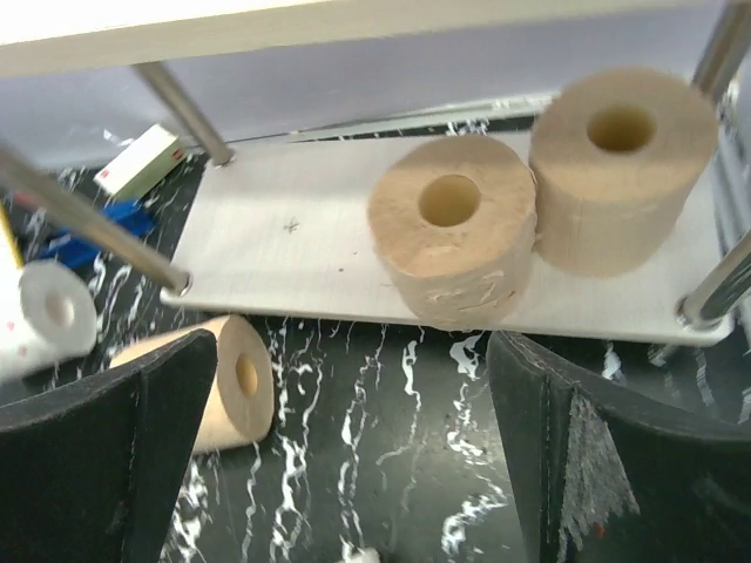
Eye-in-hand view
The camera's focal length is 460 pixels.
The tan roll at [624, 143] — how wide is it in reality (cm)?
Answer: Best guess: 10.9 cm.
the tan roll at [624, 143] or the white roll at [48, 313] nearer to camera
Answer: The tan roll, I think.
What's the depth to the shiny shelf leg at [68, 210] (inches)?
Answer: That's 13.5 in.
